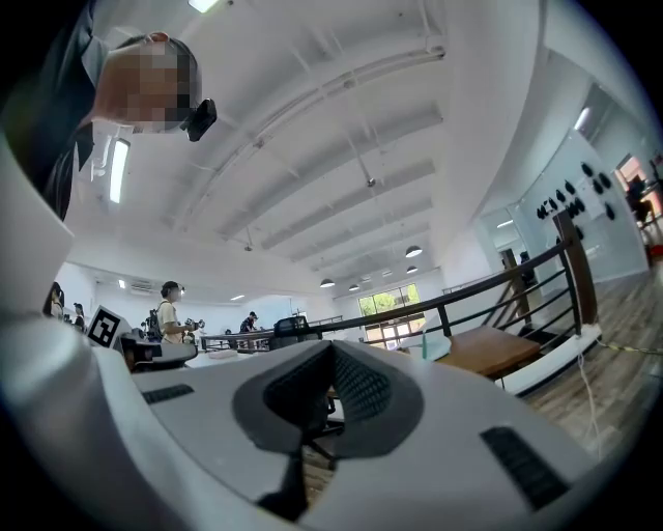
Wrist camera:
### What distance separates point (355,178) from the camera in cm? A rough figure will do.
334 centimetres

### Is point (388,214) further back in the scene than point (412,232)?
no

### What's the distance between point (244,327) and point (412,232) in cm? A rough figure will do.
721 centimetres

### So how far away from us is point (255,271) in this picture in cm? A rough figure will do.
492 centimetres

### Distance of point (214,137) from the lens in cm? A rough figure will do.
154 centimetres

